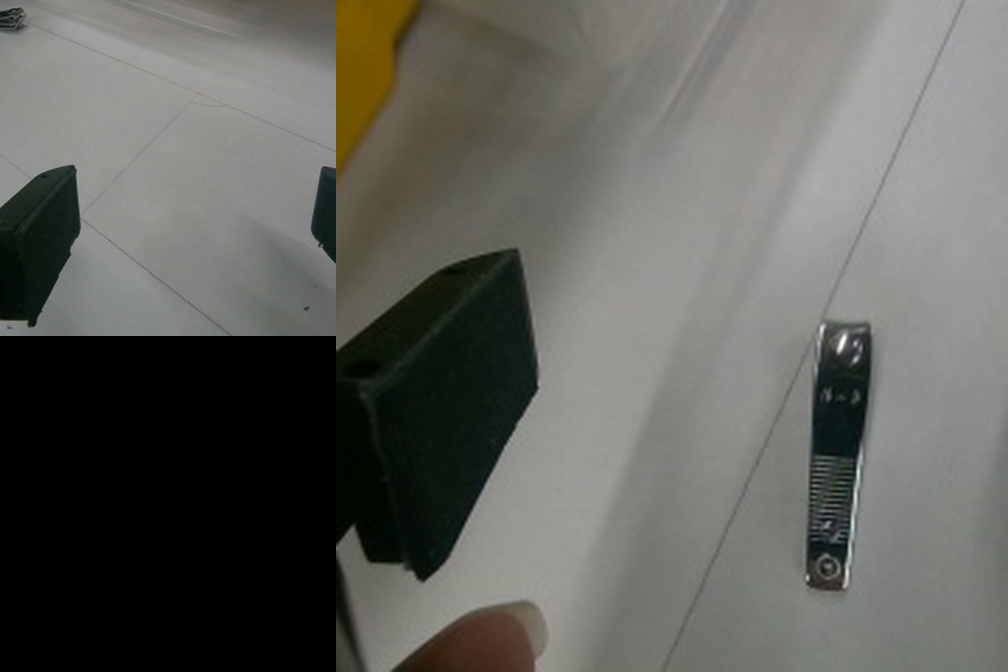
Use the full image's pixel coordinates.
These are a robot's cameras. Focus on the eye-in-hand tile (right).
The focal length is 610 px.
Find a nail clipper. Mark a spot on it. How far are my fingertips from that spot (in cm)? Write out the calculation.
Where the fingertips would meet: at (771, 309), depth ≈ 10.8 cm
Nail clipper: at (838, 458), depth ≈ 13.1 cm
Ahead = object depth - fingertip depth = 13.1 - 10.8 = 2.3 cm
Right of the fingertips ≈ 1.5 cm
Down from the fingertips ≈ 3.1 cm
Straight-line distance = √(ahead² + right² + down²) = √(2.3² + 1.5² + 3.1²) = 4.1 cm
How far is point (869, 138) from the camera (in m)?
0.153
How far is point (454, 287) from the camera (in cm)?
8.4
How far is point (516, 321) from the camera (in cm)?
9.4
